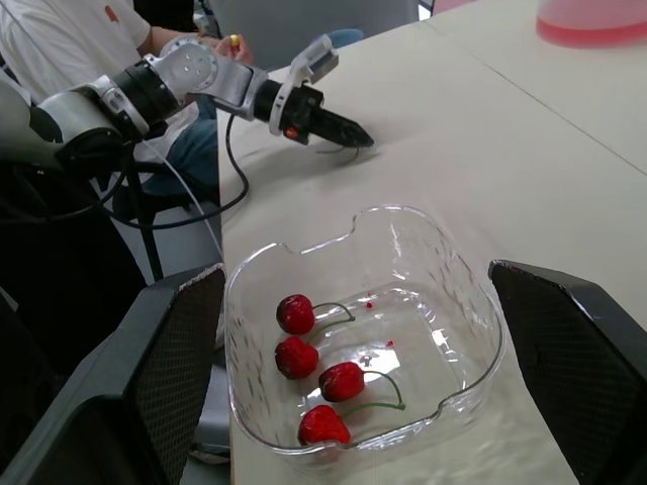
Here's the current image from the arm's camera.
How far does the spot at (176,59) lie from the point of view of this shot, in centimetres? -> 41.0 centimetres
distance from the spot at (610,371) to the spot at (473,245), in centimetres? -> 28.8 centimetres
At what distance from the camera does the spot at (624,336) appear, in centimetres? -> 6.2 centimetres
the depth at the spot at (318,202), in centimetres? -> 42.9 centimetres
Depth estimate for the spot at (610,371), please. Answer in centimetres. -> 6.2 centimetres
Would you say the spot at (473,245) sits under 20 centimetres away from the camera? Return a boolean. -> False
